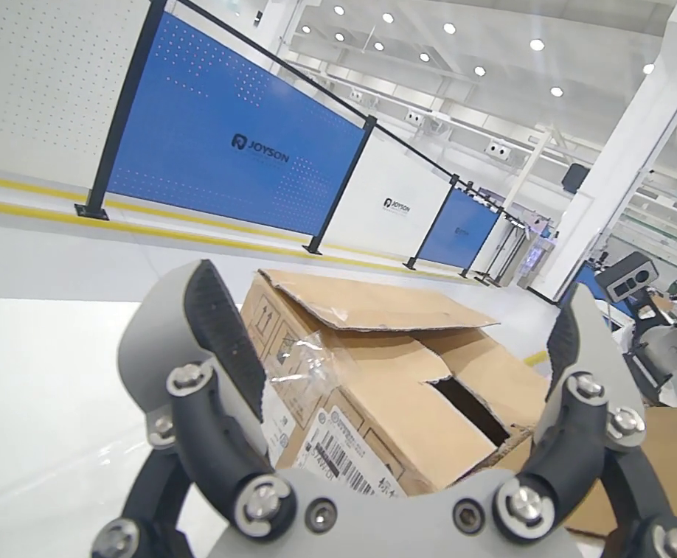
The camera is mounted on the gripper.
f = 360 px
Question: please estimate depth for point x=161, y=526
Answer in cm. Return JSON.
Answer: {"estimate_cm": 7.7}

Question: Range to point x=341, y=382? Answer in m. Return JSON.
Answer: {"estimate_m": 0.234}

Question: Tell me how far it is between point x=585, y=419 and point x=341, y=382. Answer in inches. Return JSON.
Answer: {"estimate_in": 7.0}

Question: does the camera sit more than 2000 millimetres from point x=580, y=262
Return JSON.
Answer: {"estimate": true}

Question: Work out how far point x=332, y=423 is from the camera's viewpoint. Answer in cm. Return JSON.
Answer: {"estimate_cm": 23.6}

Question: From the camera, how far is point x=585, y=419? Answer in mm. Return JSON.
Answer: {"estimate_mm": 67}

